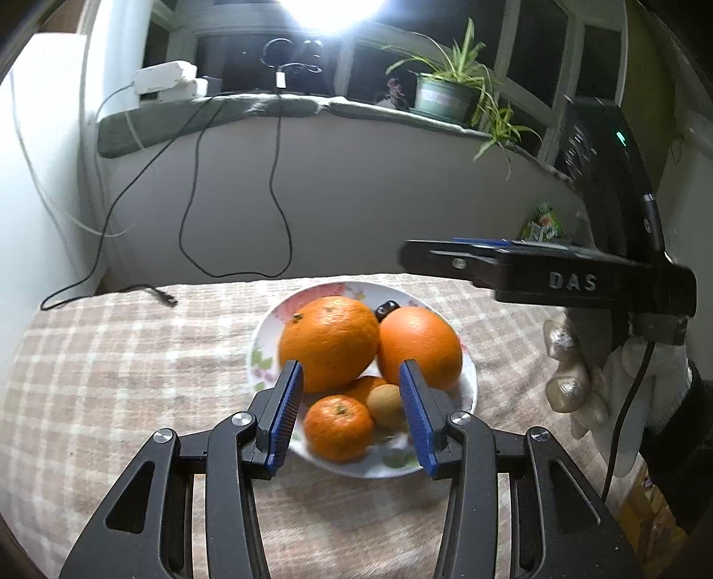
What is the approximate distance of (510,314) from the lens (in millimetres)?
328

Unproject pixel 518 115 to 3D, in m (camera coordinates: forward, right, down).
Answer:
(1.194, 1.051, -1.131)

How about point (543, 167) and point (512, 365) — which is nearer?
point (512, 365)

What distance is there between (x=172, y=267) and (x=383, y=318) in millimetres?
496

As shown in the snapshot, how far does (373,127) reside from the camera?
0.45 metres

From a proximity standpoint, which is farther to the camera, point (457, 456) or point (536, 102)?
point (536, 102)

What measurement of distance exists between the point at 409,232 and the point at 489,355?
1.453 ft

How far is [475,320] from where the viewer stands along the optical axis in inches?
11.97

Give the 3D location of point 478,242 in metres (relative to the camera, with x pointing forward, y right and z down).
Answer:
(0.119, 0.061, -0.025)

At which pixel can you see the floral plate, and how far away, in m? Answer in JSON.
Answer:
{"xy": [268, 334], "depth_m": 0.204}

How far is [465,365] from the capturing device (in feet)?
0.69

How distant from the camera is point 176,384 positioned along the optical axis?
0.18 metres

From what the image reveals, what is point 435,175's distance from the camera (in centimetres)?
55.9

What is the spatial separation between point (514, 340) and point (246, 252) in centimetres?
51.4

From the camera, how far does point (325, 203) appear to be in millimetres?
533

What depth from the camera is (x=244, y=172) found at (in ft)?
1.41

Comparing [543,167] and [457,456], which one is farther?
[543,167]

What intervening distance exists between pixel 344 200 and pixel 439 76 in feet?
1.24
